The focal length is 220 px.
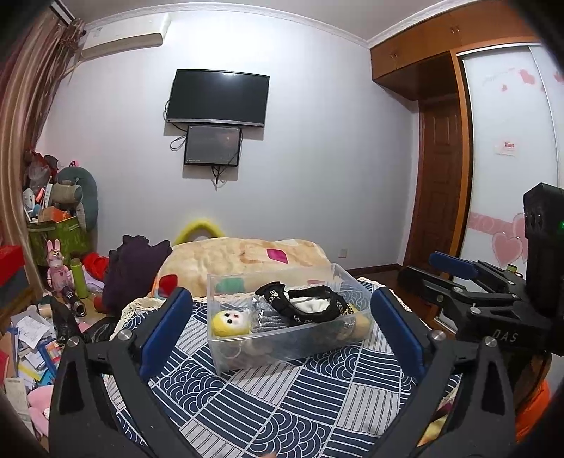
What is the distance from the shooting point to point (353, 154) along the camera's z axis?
1822 millimetres

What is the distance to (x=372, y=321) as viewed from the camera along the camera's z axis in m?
0.300

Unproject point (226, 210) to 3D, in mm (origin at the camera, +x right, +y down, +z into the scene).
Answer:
(-423, -131, 1608)

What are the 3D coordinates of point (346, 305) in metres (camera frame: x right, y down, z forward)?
(0.089, 0.108, 0.279)

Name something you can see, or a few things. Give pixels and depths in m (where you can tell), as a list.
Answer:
- beige blanket (246, 257): 0.835 m
- blue-and-white patterned cloth (282, 401): 0.203 m
- black-and-white slipper (306, 308): 0.272 m
- clear plastic bin (225, 356)
- yellow-haired doll (229, 322): 0.244 m
- dark purple garment (129, 268): 0.626 m

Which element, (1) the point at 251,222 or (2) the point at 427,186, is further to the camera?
(2) the point at 427,186

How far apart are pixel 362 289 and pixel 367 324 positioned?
0.064m

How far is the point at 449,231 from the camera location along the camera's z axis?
165.5 cm

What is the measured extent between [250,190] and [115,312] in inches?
50.20

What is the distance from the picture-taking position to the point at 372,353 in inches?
10.88

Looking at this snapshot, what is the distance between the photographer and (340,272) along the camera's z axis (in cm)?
41.2

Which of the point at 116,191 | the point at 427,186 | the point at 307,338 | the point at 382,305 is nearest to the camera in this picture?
the point at 382,305

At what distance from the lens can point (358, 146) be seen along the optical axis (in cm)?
182.3

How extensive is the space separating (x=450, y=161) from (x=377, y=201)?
918 mm

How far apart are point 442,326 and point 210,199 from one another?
194.9cm

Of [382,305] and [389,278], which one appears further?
[389,278]

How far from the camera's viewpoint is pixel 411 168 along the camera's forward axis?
6.895 ft

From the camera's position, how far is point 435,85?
1.363 metres
